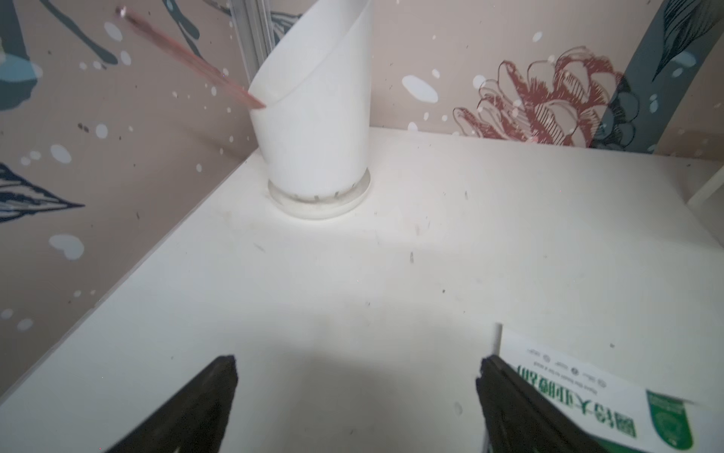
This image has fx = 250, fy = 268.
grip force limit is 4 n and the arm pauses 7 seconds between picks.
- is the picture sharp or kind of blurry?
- a bit soft and blurry
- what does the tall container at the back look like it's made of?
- it looks like smooth white plastic.
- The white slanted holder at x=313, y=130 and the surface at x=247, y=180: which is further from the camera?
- the surface at x=247, y=180
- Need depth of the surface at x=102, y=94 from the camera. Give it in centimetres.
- 24.1 centimeters
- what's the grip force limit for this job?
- 4 n
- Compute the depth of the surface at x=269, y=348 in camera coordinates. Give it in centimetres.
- 18.0 centimeters
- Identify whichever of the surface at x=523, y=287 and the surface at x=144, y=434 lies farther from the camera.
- the surface at x=523, y=287
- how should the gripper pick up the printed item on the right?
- pinch it gently by an edge
